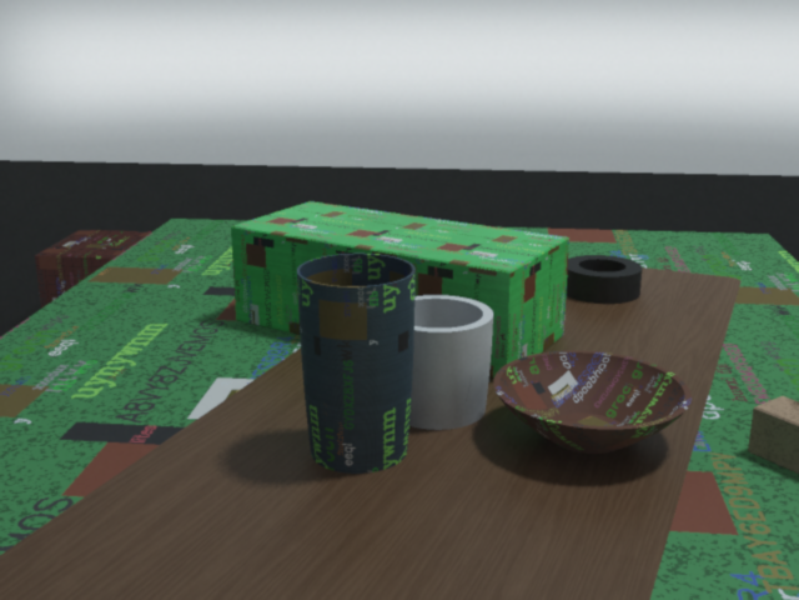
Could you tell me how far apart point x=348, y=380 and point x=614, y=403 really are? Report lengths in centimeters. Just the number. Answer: 14.3
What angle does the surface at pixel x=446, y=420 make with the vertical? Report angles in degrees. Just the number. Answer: 5
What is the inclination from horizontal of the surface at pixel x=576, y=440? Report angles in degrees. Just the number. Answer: 43
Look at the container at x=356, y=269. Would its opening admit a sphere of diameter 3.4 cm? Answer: yep
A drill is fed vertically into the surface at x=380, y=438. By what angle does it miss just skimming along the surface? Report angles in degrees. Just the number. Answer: 4
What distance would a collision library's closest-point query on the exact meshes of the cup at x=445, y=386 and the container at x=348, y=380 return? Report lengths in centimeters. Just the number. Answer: 0.7
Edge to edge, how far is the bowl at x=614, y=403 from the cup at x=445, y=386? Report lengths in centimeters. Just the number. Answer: 0.6
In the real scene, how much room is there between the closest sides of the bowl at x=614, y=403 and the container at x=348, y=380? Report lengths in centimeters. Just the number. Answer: 3.9
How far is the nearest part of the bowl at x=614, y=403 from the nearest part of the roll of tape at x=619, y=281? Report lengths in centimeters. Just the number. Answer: 15.5
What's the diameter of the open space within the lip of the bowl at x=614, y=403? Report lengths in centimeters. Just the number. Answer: 8.4
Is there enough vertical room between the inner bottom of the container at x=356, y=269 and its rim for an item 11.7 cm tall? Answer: nope
